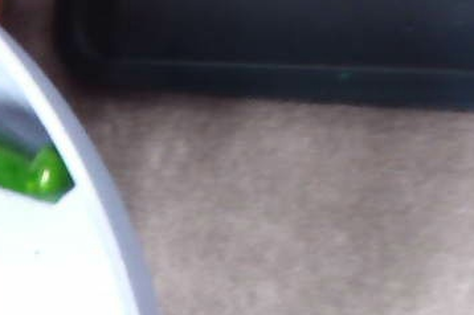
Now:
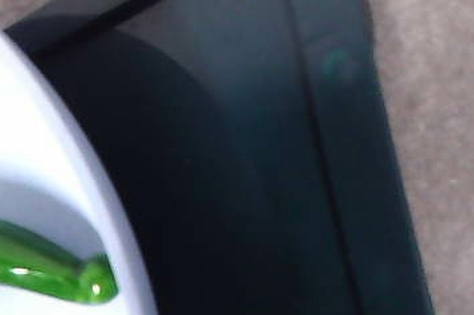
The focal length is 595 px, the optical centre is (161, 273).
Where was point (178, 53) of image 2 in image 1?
out of view
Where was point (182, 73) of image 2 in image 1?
out of view
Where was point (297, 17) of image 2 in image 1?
out of view
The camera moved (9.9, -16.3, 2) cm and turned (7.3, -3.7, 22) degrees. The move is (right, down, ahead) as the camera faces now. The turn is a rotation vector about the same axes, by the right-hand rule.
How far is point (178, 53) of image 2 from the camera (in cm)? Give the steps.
In image 1: out of view, so can't triangulate
Depth: about 13.5 cm
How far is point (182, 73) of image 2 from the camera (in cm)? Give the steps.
In image 1: out of view, so can't triangulate
Depth: about 13.5 cm
